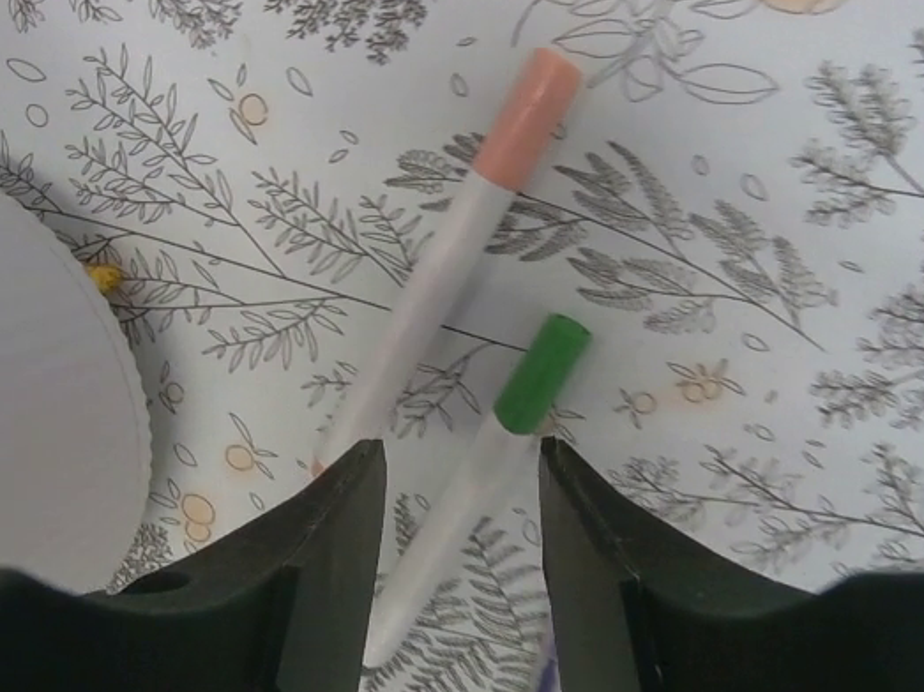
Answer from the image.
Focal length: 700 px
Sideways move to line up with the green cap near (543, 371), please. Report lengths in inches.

Right: 0.8 in.

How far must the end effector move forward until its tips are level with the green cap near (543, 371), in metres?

0.028 m.

